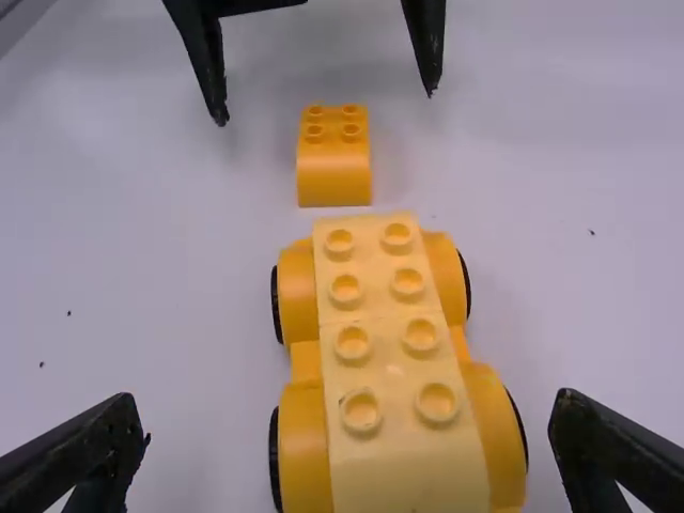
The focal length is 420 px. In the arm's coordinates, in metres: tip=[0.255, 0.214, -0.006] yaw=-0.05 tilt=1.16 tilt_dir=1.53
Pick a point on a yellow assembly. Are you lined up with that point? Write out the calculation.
Yellow assembly: pixel (390, 422)
Going straight down, the gripper lands at: (346, 415)
Offset right in the picture ≈ 0.009 m
Offset up in the picture ≈ -0.004 m
Picture right, in the arm's axes = (cos(yaw), sin(yaw)) = (cos(-0.05), sin(-0.05)) = (0.999, -0.050)
Picture up, in the arm's axes = (-sin(yaw), cos(yaw)) = (0.050, 0.999)
Move = offset right × picture right + offset up × picture up = 0.009 × (0.999, -0.050) + (-0.004) × (0.050, 0.999) = (0.009, -0.004) m
New position = tip + move = (0.255, 0.214) + (0.009, -0.004) = (0.264, 0.210) m
Length of the move = √(0.009² + (-0.004)²) = 0.010 m
Lined up (within 0.02 m)? 0.010 < 0.02, so yes
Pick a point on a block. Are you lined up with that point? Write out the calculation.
Block: pixel (333, 146)
Going straight down, the gripper lands at: (346, 415)
Offset right in the picture ≈ -0.005 m
Offset up in the picture ≈ 0.120 m
Picture right, in the arm's axes = (cos(yaw), sin(yaw)) = (cos(-0.05), sin(-0.05)) = (0.999, -0.050)
Picture up, in the arm's axes = (-sin(yaw), cos(yaw)) = (0.050, 0.999)
Move = offset right × picture right + offset up × picture up = -0.005 × (0.999, -0.050) + 0.120 × (0.050, 0.999) = (0.001, 0.120) m
New position = tip + move = (0.255, 0.214) + (0.001, 0.120) = (0.256, 0.334) m
Length of the move = √(0.001² + 0.120²) = 0.120 m
Lined up (within 0.02 m)? 0.120 ≥ 0.02, so no
